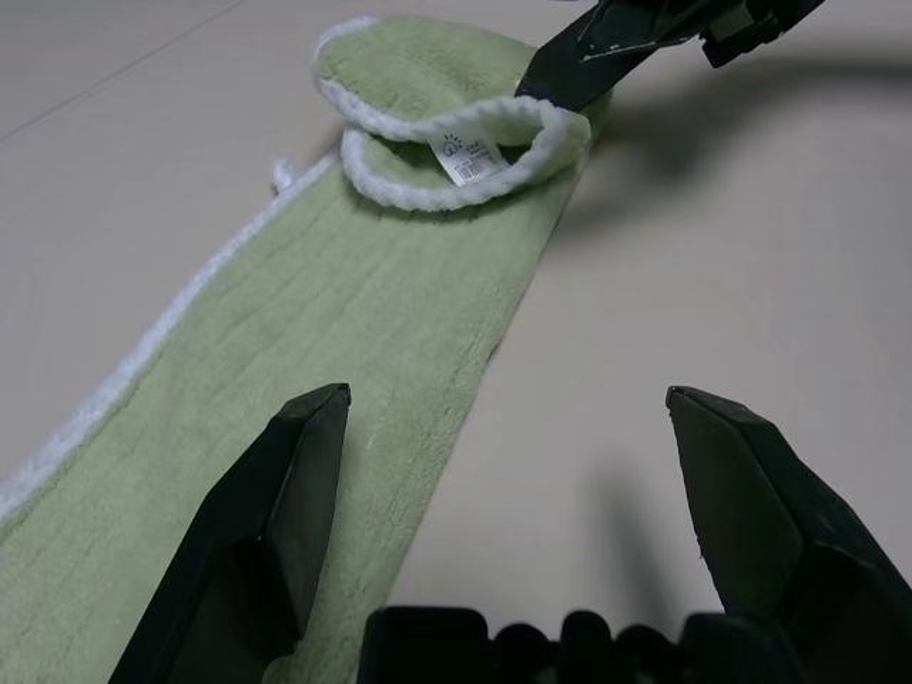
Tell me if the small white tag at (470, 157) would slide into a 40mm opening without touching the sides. yes
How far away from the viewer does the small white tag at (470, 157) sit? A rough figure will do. Around 243mm.
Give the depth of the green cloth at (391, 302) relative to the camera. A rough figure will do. Around 213mm.
